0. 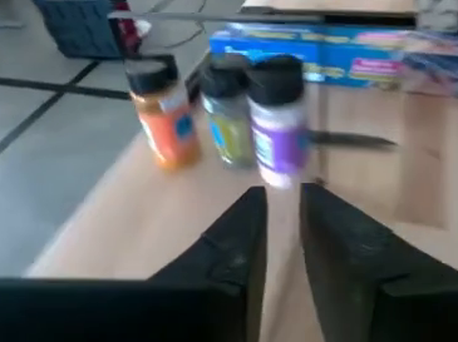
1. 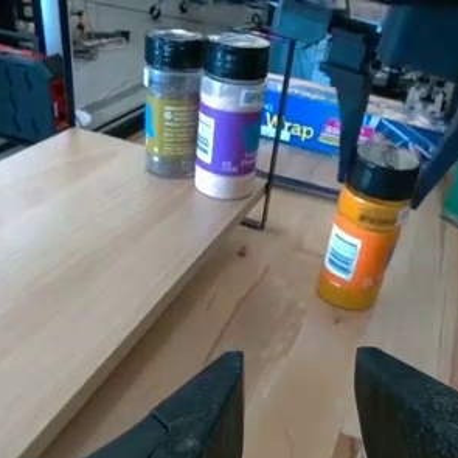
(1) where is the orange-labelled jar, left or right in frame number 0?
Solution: left
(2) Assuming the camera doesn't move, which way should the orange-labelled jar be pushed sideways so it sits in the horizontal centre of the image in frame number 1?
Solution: left
